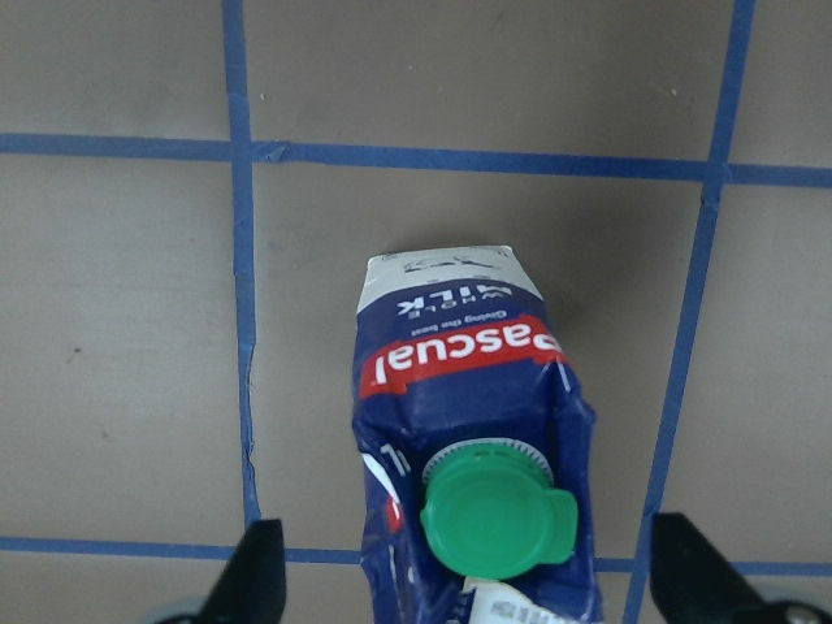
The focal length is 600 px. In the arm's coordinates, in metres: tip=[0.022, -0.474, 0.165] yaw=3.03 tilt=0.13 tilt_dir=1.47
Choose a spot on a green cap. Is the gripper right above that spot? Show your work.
Green cap: pixel (495, 519)
Where the gripper would land: (463, 529)
Gap right in the image ≈ 0.006 m
Gap up in the image ≈ 0.016 m
Image right, in the arm's axes = (cos(yaw), sin(yaw)) = (cos(3.03), sin(3.03)) = (-0.994, 0.111)
Image up, in the arm's axes = (-sin(yaw), cos(yaw)) = (-0.111, -0.994)
Move = gap right × image right + gap up × image up = 0.006 × (-0.994, 0.111) + 0.016 × (-0.111, -0.994) = (-0.008, -0.015) m
Goal = tip + move = (0.022, -0.474) + (-0.008, -0.015) = (0.014, -0.489) m
Distance to move = √((-0.008)² + (-0.015)²) = 0.017 m
Lined up (within 0.02 m)? 0.017 < 0.02, so yes
